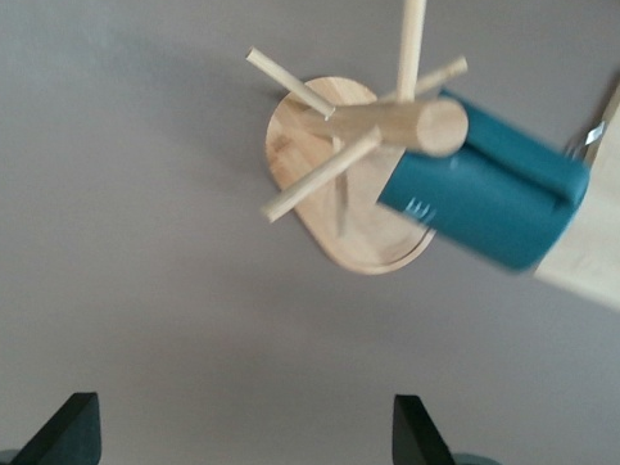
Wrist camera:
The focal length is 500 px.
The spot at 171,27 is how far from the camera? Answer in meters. roughly 0.452m
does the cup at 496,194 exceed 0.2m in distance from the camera yes
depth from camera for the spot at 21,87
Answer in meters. roughly 0.435m
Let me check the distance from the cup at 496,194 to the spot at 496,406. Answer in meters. roughly 0.443m
